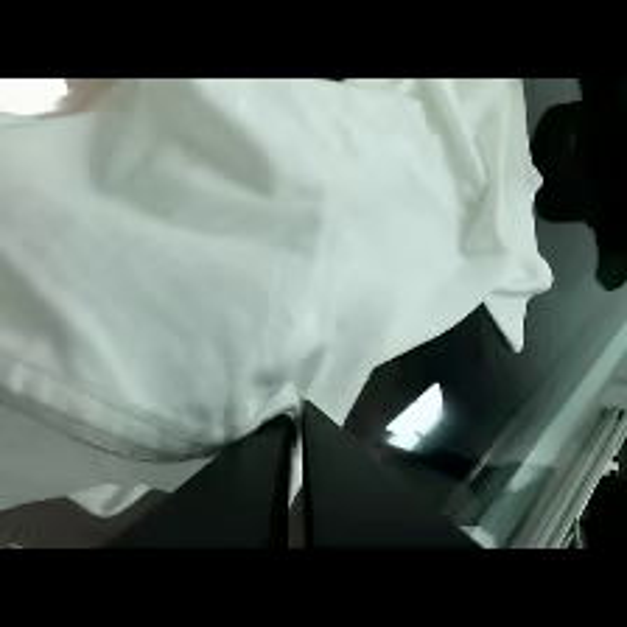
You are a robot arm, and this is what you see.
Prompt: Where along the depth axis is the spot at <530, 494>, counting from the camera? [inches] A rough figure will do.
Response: 25 in, roughly.

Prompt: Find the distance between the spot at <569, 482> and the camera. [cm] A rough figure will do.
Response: 71 cm.

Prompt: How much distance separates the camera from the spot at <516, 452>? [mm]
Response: It's about 614 mm away.

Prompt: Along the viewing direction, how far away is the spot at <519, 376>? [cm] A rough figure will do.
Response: I'd estimate 62 cm.

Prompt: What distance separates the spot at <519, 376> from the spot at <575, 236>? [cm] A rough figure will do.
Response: Roughly 20 cm in a straight line.

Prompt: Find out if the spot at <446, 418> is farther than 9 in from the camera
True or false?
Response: True

